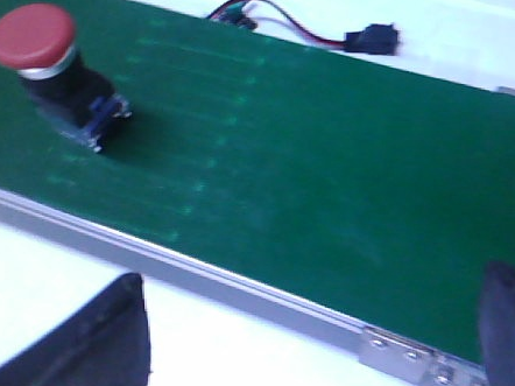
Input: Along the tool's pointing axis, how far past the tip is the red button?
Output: Estimated 5.7 inches.
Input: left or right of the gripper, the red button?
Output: Looks like left.
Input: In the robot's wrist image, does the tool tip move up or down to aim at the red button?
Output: Should be up.
